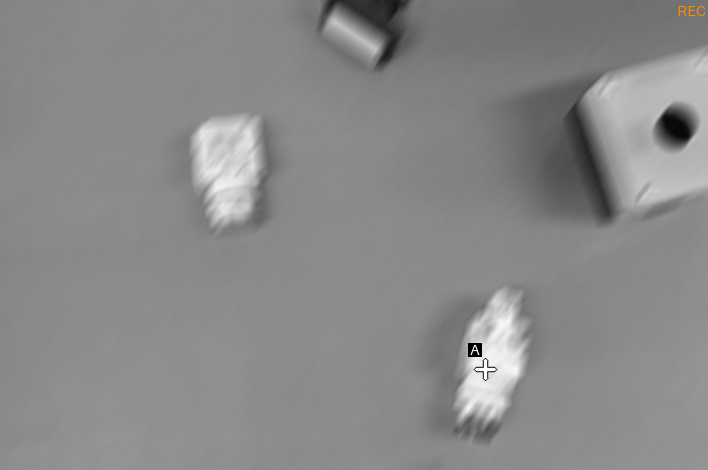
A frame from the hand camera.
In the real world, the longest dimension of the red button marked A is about 84 millimetres.
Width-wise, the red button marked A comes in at 34 millimetres.
